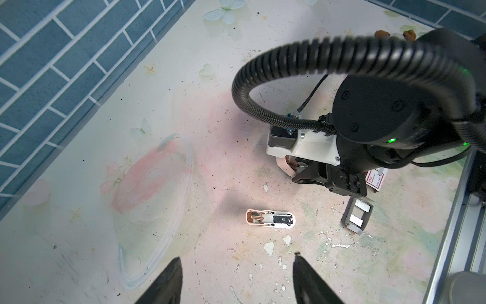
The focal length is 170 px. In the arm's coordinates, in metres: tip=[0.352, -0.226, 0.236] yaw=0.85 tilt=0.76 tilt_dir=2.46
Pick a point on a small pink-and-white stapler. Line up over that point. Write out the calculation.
Small pink-and-white stapler: pixel (270, 220)
Spot straight below the gripper: (239, 234)
Offset right in the picture ≈ 0.055 m
Offset up in the picture ≈ 0.023 m
Picture right, in the arm's axes = (cos(yaw), sin(yaw)) = (cos(0.85), sin(0.85)) = (0.660, 0.751)
Picture up, in the arm's axes = (-sin(yaw), cos(yaw)) = (-0.751, 0.660)
Move = offset right · picture right + offset up · picture up = 0.055 · (0.660, 0.751) + 0.023 · (-0.751, 0.660) = (0.019, 0.056) m
New position = tip + move = (0.352, -0.226) + (0.019, 0.056) = (0.371, -0.170) m
Distance to move = √(0.019² + 0.056²) = 0.059 m
Already lined up (within 0.02 m)? 0.059 ≥ 0.02, so no
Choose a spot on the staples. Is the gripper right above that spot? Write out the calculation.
Staples: pixel (357, 216)
Spot straight below the gripper: (239, 234)
Offset right in the picture ≈ 0.215 m
Offset up in the picture ≈ 0.029 m
Picture right, in the arm's axes = (cos(yaw), sin(yaw)) = (cos(0.85), sin(0.85)) = (0.660, 0.751)
Picture up, in the arm's axes = (-sin(yaw), cos(yaw)) = (-0.751, 0.660)
Move = offset right · picture right + offset up · picture up = 0.215 · (0.660, 0.751) + 0.029 · (-0.751, 0.660) = (0.120, 0.181) m
New position = tip + move = (0.352, -0.226) + (0.120, 0.181) = (0.472, -0.045) m
Distance to move = √(0.120² + 0.181²) = 0.217 m
Lined up (within 0.02 m)? 0.217 ≥ 0.02, so no
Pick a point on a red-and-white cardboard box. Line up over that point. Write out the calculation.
Red-and-white cardboard box: pixel (375, 179)
Spot straight below the gripper: (239, 234)
Offset right in the picture ≈ 0.254 m
Offset up in the picture ≈ 0.089 m
Picture right, in the arm's axes = (cos(yaw), sin(yaw)) = (cos(0.85), sin(0.85)) = (0.660, 0.751)
Picture up, in the arm's axes = (-sin(yaw), cos(yaw)) = (-0.751, 0.660)
Move = offset right · picture right + offset up · picture up = 0.254 · (0.660, 0.751) + 0.089 · (-0.751, 0.660) = (0.101, 0.249) m
New position = tip + move = (0.352, -0.226) + (0.101, 0.249) = (0.453, 0.023) m
Distance to move = √(0.101² + 0.249²) = 0.269 m
Already lined up (within 0.02 m)? 0.269 ≥ 0.02, so no
